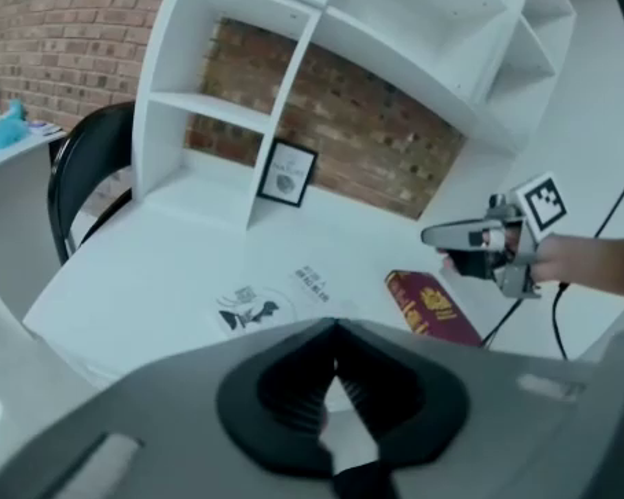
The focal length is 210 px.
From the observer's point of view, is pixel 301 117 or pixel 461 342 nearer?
pixel 461 342

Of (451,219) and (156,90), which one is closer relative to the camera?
(156,90)

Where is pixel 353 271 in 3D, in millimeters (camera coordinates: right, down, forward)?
(110, 59, 541)

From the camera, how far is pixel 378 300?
0.486m

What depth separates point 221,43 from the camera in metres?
0.424

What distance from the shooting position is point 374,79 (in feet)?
1.748

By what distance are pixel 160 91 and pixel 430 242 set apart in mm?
579

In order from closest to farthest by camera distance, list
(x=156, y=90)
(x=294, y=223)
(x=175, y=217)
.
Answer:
(x=156, y=90), (x=175, y=217), (x=294, y=223)

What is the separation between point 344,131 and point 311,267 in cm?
49.3

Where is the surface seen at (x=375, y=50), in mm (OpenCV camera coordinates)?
(130, -422, 308)

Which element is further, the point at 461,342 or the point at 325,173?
the point at 325,173

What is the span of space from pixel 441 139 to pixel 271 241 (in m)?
0.786

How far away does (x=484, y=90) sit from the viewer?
30.7 centimetres

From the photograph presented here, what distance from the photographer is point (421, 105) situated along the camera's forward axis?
595 mm

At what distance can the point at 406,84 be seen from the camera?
438 mm

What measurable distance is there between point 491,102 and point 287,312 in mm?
976

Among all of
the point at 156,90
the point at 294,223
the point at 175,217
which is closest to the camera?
the point at 156,90

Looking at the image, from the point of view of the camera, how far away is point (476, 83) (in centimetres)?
31.6

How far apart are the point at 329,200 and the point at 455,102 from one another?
0.502m

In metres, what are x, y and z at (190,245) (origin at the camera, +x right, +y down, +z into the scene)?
(-0.250, -0.003, 0.402)

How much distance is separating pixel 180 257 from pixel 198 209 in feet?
0.532

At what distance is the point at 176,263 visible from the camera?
356 mm

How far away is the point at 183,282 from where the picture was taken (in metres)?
0.335
